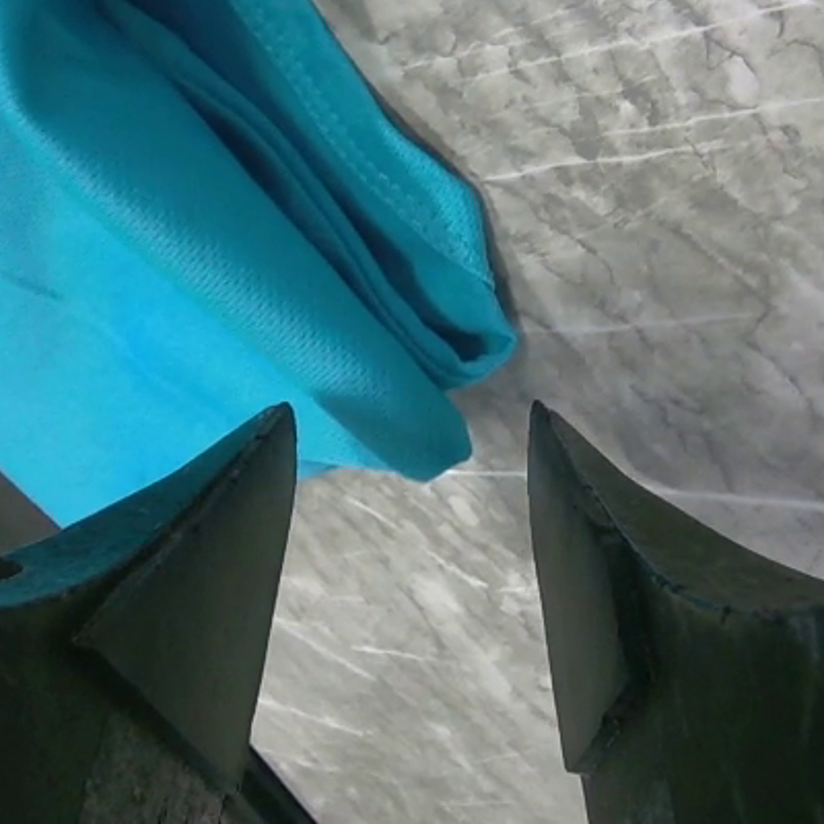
[request] Quick one: is the teal cloth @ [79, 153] leftward of the tool tip?
[reply] Yes.
[request] tcp to the teal cloth along the approach axis, how far
Report lengths in centimeters. Roughly is fine. Spell it out.
[reply] Two centimetres.
